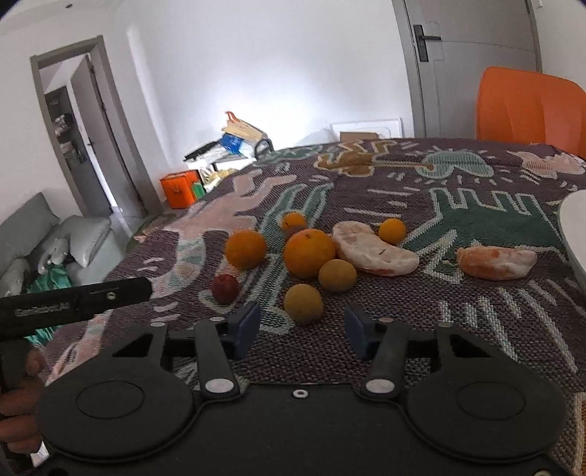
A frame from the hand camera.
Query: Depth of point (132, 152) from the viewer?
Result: 87.0 in.
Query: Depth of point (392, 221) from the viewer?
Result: 9.1 in.
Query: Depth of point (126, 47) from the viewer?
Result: 67.1 in.
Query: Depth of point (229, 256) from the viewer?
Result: 9.6 in.
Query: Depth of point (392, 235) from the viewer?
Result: 9.0 in.
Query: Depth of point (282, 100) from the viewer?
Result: 66.7 in.
